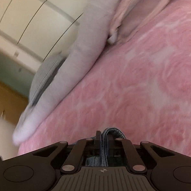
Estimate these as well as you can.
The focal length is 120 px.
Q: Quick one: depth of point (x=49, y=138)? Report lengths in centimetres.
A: 55.9 centimetres.
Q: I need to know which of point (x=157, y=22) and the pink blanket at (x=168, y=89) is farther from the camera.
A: Point (x=157, y=22).
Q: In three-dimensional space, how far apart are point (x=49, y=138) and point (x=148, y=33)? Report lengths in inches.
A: 25.1 inches.
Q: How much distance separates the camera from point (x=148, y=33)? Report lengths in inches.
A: 13.9 inches.
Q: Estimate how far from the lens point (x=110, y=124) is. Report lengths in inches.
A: 11.7 inches.
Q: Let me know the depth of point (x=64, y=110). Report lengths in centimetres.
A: 56.2 centimetres.
